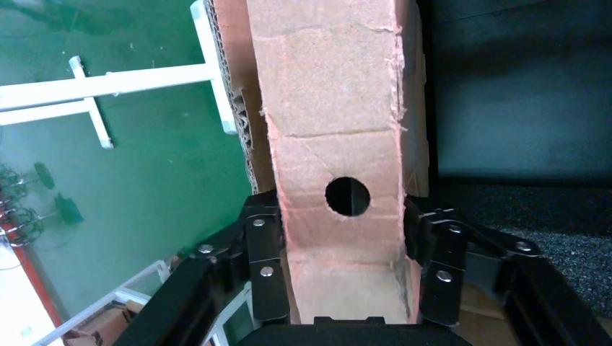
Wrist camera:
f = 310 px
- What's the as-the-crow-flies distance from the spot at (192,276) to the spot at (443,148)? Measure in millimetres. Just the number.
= 457
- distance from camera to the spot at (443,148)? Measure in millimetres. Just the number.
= 472
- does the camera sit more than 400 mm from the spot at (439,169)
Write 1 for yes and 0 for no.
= 1
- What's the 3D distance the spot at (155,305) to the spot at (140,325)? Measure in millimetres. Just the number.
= 7
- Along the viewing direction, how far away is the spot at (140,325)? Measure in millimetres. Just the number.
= 78
